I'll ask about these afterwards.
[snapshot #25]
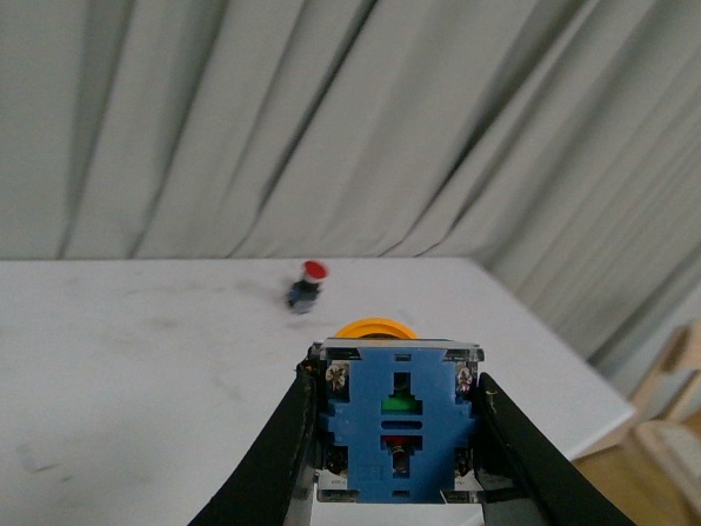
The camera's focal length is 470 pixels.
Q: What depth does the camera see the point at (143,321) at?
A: 55.0cm
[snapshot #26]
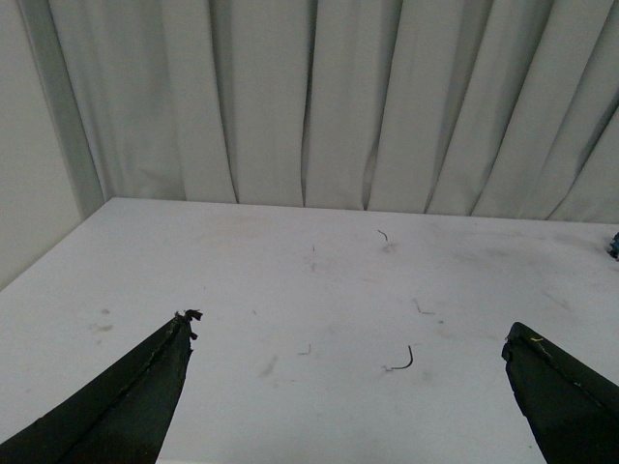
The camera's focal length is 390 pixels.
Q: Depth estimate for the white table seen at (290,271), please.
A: 55.6cm
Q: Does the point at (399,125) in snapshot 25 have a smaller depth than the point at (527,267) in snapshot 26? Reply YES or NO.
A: NO
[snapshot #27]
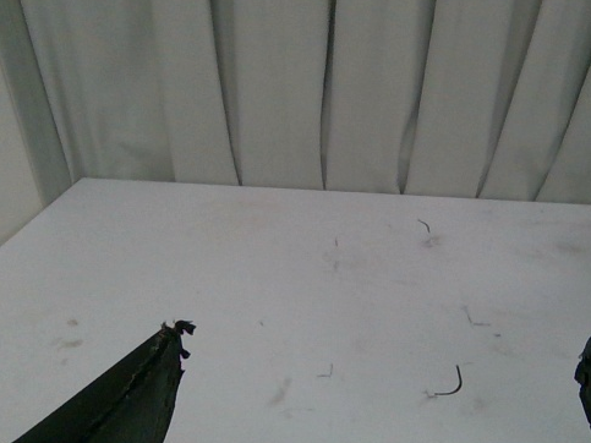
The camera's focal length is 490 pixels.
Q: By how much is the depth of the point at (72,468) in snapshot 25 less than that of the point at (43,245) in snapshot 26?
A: 18.9cm
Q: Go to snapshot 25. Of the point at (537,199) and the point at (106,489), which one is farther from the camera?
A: the point at (537,199)
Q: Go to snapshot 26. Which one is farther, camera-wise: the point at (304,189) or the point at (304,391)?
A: the point at (304,189)
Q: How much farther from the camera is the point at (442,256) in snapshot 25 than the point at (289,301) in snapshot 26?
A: 51.6cm
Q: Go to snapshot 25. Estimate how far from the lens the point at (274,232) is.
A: 71.9cm
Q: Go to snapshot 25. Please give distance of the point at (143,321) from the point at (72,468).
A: 19.4cm
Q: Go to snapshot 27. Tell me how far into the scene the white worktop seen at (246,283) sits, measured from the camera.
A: 53.9cm
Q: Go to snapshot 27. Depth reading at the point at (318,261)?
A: 57.1cm
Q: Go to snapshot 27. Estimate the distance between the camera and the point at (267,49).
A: 60.0cm
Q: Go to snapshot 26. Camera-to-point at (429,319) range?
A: 48.1cm
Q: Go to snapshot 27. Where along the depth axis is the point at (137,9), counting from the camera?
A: 60.5cm
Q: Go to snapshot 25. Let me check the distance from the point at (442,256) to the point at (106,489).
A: 77.7cm
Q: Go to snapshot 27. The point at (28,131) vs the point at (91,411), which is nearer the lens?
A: the point at (91,411)
